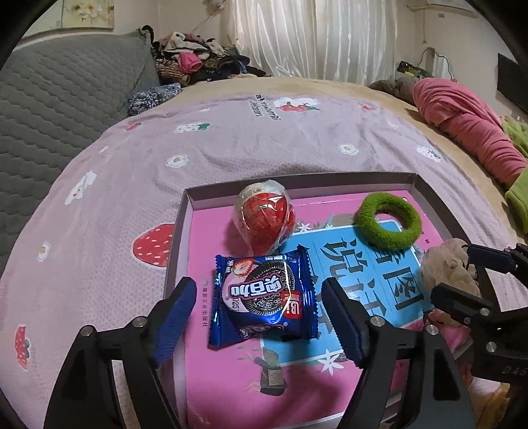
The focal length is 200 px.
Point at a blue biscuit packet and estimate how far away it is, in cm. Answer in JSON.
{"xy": [264, 300], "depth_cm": 12.8}
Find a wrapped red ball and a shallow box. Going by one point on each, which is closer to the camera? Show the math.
Wrapped red ball: at (264, 216), depth ≈ 15.4 cm
Shallow box: at (425, 195), depth ≈ 20.8 cm
Depths: 15.4 < 20.8
Closer: wrapped red ball
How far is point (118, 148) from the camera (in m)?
0.357
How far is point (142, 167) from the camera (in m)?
0.289
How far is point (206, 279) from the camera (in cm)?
16.6
